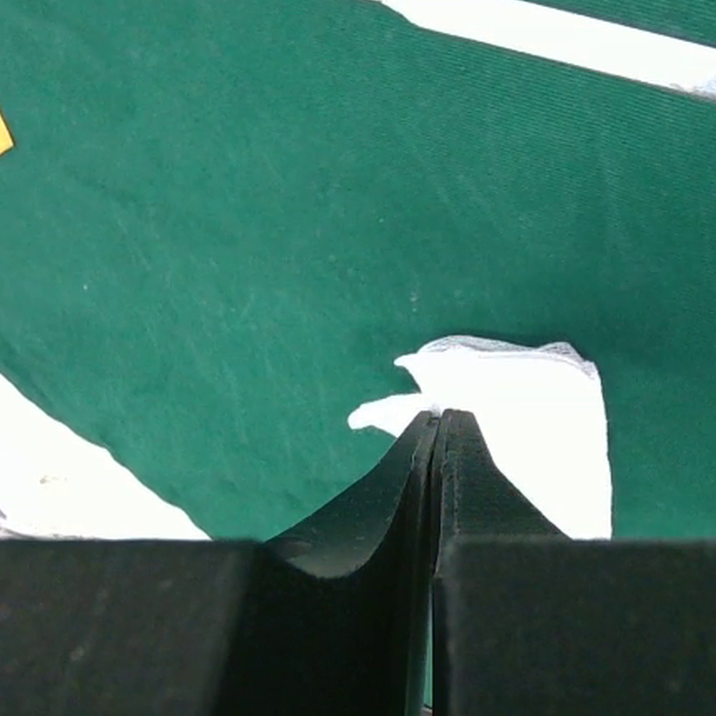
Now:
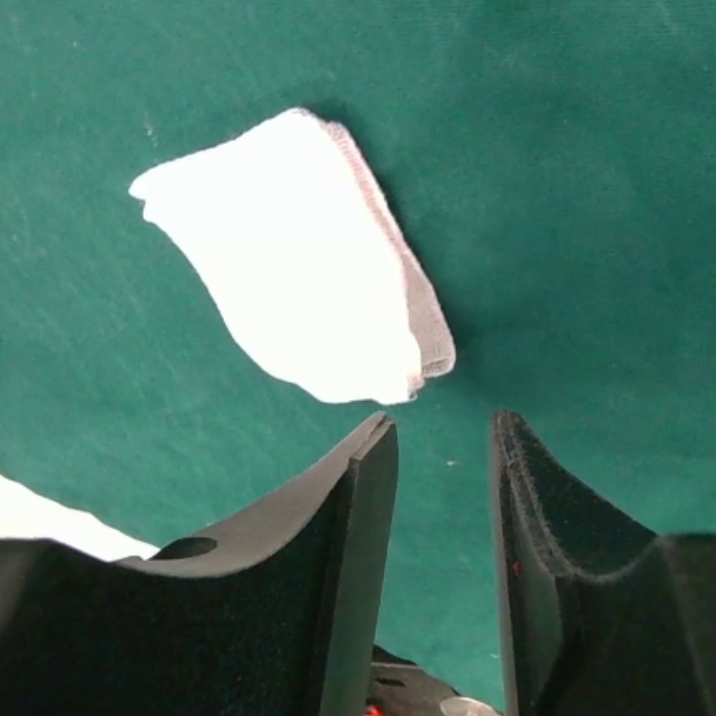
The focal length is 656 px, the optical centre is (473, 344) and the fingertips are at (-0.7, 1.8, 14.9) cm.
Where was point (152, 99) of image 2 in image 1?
[430, 280]
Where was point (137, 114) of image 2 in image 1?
[409, 283]
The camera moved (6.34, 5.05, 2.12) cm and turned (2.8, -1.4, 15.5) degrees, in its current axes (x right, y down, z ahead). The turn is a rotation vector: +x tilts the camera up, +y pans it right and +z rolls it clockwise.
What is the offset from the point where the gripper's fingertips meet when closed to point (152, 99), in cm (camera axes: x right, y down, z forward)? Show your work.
In image 1: (430, 280)
Lens distortion: small
With the camera's turn undone = (430, 280) rotated by (-2.8, 1.4, -15.5) degrees = (435, 324)
Shift in x = 435 − 152 = 283 px
Pixels from centre = 435 − 473 = -38 px
Depth = (focal length × move right − pixels from centre × move ahead) / shift = (656 × 6.34 − (-38) × 2.12) / 283 = (4159.04 − (-80.56)) / 283 = 4239.6 / 283 = 15.0 cm
Right of the camera = (x − centre x) × depth / focal length = (152 − 473) × 15.0 / 656 = -7.3 cm
Down from the camera = (y − centre y) × depth / focal length = (99 − 344) × 15.0 / 656 = -5.6 cm
Offset = (right, down, depth) − fingertips = (-7.3, -5.6, 15.0) − (-0.7, 1.8, 14.9) = (-6.6, -7.4, 0.1) cm
Between the fingers? no
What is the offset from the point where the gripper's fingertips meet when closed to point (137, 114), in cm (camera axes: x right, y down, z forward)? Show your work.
In image 1: (409, 283)
Lens distortion: small
With the camera's turn undone = (409, 283) rotated by (-2.8, 1.4, -15.5) degrees = (416, 332)
Shift in x = 416 − 137 = 279 px
Pixels from centre = 416 − 473 = -57 px
Depth = (focal length × move right − pixels from centre × move ahead) / shift = (656 × 6.34 − (-57) × 2.12) / 279 = (4159.04 − (-120.84)) / 279 = 4279.88 / 279 = 15.3 cm
Right of the camera = (x − centre x) × depth / focal length = (137 − 473) × 15.3 / 656 = -7.8 cm
Down from the camera = (y − centre y) × depth / focal length = (114 − 344) × 15.3 / 656 = -5.4 cm
Offset = (right, down, depth) − fingertips = (-7.8, -5.4, 15.3) − (-0.7, 1.8, 14.9) = (-7.1, -7.2, 0.4) cm
Between the fingers? no
